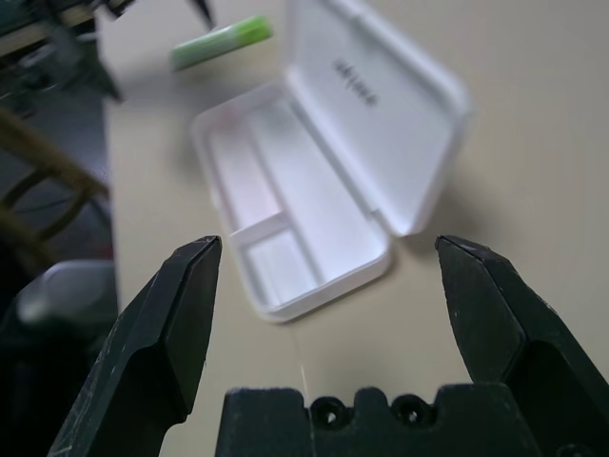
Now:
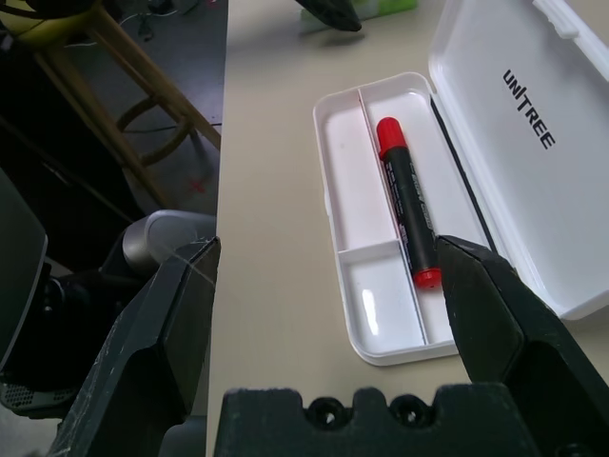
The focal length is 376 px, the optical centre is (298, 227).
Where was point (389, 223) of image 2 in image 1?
[271, 201]
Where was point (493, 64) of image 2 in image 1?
[324, 58]
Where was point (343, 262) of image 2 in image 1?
[240, 245]
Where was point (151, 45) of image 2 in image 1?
[33, 121]
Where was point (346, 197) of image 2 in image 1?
[233, 192]
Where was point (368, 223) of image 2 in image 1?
[255, 208]
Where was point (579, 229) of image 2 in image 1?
[402, 158]
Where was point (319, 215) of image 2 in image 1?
[212, 213]
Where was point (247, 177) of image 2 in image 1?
[140, 197]
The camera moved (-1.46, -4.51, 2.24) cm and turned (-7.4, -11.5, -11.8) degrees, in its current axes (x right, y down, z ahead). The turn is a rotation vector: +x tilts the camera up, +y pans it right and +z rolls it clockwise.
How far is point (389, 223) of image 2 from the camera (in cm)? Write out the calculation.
Match in image 1: (271, 201)
Lens distortion: small
Corrected for the turn = (271, 201) rotated by (7.4, 11.5, 11.8) degrees = (358, 154)
Disparity in y = 154 − 223 = -69 px
Pixels from centre = 154 − 227 = -73 px
Depth = (focal length × move down − pixels from centre × move ahead) ÷ disparity = (376 × (-4.51) − (-73) × 2.24) ÷ (-69) = (-1695.76 − (-163.52)) ÷ (-69) = -1532.24 ÷ (-69) = 22.2 cm
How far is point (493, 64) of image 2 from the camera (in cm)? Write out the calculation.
Match in image 1: (324, 58)
Lens distortion: small
Corrected for the turn = (324, 58) rotated by (7.4, 11.5, 11.8) degrees = (451, 5)
Disparity in y = 5 − 64 = -59 px
Pixels from centre = 5 − 227 = -222 px
Depth = (focal length × move down − pixels from centre × move ahead) ÷ disparity = (376 × (-4.51) − (-222) × 2.24) ÷ (-59) = (-1695.76 − (-497.28)) ÷ (-59) = -1198.48 ÷ (-59) = 20.3 cm
